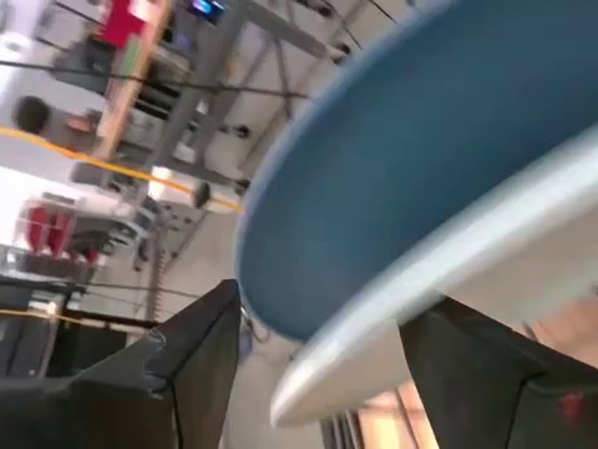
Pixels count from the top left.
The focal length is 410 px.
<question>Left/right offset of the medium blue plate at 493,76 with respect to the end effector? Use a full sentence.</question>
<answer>For the fingers to line up with the medium blue plate at 493,76, the hand should shift 5.4 centimeters to the right.</answer>
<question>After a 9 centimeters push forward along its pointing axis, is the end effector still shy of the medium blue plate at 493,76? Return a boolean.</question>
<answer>false</answer>
